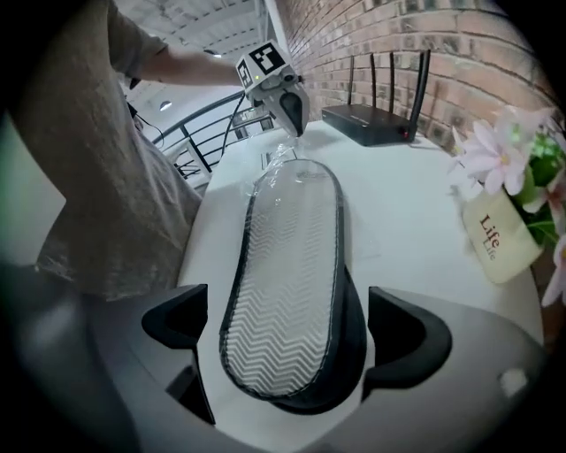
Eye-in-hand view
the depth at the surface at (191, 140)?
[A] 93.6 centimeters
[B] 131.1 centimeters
B
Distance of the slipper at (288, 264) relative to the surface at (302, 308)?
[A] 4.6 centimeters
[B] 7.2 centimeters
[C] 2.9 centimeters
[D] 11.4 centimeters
A
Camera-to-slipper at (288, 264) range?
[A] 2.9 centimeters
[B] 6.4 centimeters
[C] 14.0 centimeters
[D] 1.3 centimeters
C
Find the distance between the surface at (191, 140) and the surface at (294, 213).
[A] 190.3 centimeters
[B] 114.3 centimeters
A
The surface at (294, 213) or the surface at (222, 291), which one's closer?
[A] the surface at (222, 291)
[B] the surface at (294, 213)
A
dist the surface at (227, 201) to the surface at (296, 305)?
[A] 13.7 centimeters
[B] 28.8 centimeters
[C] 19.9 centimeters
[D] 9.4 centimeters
C
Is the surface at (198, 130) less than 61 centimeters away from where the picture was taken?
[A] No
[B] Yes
A
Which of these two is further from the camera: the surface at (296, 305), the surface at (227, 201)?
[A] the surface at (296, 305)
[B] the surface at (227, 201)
B
